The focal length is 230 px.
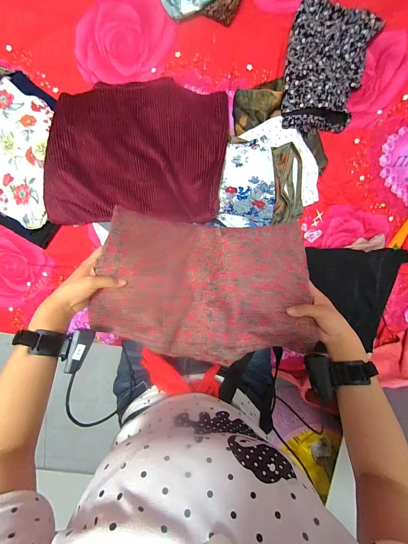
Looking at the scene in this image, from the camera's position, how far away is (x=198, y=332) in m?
0.48

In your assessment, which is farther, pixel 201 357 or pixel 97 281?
pixel 201 357

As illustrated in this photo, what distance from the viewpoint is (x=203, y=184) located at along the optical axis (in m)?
0.55

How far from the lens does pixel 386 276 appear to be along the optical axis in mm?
638

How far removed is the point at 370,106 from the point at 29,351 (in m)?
0.90

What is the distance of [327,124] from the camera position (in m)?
0.57

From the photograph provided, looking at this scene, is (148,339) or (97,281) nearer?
(97,281)

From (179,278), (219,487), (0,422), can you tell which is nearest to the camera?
(219,487)

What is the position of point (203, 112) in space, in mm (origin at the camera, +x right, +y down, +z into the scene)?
(-2, -379, 535)

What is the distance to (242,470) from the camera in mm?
226

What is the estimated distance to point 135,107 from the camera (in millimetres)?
536

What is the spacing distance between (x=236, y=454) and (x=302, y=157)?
0.62 metres

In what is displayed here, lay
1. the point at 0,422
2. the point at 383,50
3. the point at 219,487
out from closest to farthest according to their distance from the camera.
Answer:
the point at 219,487, the point at 0,422, the point at 383,50

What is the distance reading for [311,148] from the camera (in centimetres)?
57.3

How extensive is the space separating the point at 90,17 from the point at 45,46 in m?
0.13

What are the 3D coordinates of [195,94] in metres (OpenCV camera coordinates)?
(-0.021, -0.420, 0.534)

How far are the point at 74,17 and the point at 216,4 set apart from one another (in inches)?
13.18

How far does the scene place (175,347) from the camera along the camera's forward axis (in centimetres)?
46.6

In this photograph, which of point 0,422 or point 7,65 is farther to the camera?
point 7,65

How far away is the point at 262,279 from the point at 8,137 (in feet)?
2.17

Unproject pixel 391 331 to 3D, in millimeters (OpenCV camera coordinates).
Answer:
(533, 169, 656)

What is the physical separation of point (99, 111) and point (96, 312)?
0.47 m

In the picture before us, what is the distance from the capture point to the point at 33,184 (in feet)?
1.73
